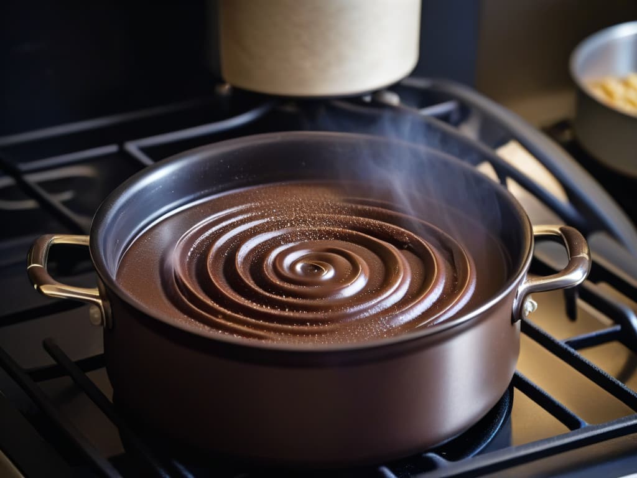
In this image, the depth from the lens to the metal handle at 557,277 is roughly 72.7 centimeters.
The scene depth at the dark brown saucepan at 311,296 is 75.1 centimeters.
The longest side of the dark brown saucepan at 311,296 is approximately 31.4 centimeters.
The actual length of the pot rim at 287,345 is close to 23.5 centimeters.
